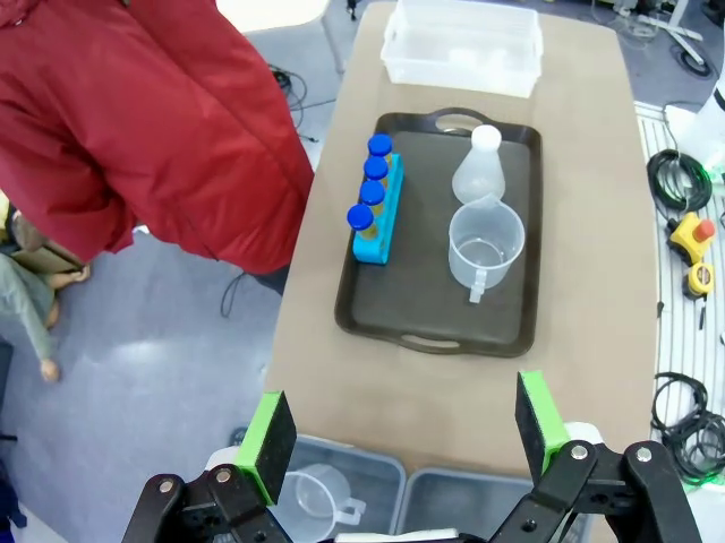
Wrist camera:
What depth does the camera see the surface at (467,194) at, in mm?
Approximately 618 millimeters.
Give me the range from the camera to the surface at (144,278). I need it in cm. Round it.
Close to 185 centimeters.
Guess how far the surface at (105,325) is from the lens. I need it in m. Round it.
Its depth is about 1.81 meters.
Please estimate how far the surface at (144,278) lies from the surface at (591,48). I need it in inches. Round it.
They're about 80 inches apart.
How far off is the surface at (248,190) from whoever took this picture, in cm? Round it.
I'd estimate 65 centimeters.
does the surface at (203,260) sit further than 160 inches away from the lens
Nope.
